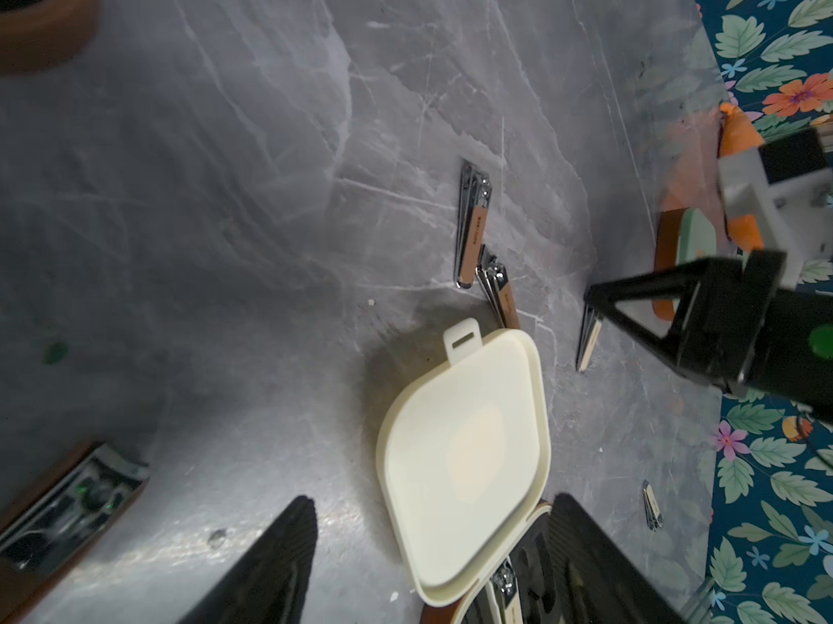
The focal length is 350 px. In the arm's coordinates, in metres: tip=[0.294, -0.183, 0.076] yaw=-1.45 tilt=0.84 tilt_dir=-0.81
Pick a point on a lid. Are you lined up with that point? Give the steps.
Lid: at (465, 436)
Spot straight below the gripper: (337, 446)
Offset right in the image ≈ 0.068 m
Offset up in the image ≈ -0.010 m (measured parallel to the ground, though from here the point appears above the landing spot)
Image right, in the arm's axes = (cos(yaw), sin(yaw)) = (cos(-1.45), sin(-1.45)) = (0.121, -0.993)
Image up, in the arm's axes = (-sin(yaw), cos(yaw)) = (0.993, 0.121)
Move = offset right * image right + offset up * image up = 0.068 * (0.121, -0.993) + (-0.010) * (0.993, 0.121) = (-0.002, -0.069) m
Target = tip + move = (0.294, -0.183) + (-0.002, -0.069) = (0.292, -0.252) m
Length of the move = sqrt((-0.002)^2 + (-0.069)^2) = 0.069 m
Lined up (within 0.02 m)? 0.069 >= 0.02, so no
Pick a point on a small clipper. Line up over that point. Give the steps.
Small clipper: at (652, 512)
Spot straight below the gripper: (337, 446)
Offset right in the image ≈ 0.364 m
Offset up in the image ≈ -0.157 m
Image right, in the arm's axes = (cos(yaw), sin(yaw)) = (cos(-1.45), sin(-1.45)) = (0.121, -0.993)
Image up, in the arm's axes = (-sin(yaw), cos(yaw)) = (0.993, 0.121)
Move = offset right * image right + offset up * image up = 0.364 * (0.121, -0.993) + (-0.157) * (0.993, 0.121) = (-0.112, -0.380) m
Target = tip + move = (0.294, -0.183) + (-0.112, -0.380) = (0.182, -0.563) m
Length of the move = sqrt((-0.112)^2 + (-0.380)^2) = 0.396 m
Lined up before moving (within 0.02 m)? 0.396 >= 0.02, so no
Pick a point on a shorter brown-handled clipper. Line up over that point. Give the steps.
Shorter brown-handled clipper: at (475, 180)
Spot straight below the gripper: (337, 446)
Offset right in the image ≈ 0.068 m
Offset up in the image ≈ 0.113 m
Image right, in the arm's axes = (cos(yaw), sin(yaw)) = (cos(-1.45), sin(-1.45)) = (0.121, -0.993)
Image up, in the arm's axes = (-sin(yaw), cos(yaw)) = (0.993, 0.121)
Move = offset right * image right + offset up * image up = 0.068 * (0.121, -0.993) + 0.113 * (0.993, 0.121) = (0.120, -0.054) m
Target = tip + move = (0.294, -0.183) + (0.120, -0.054) = (0.414, -0.237) m
Length of the move = sqrt(0.120^2 + (-0.054)^2) = 0.132 m
Lined up before moving (within 0.02 m)? 0.132 >= 0.02, so no
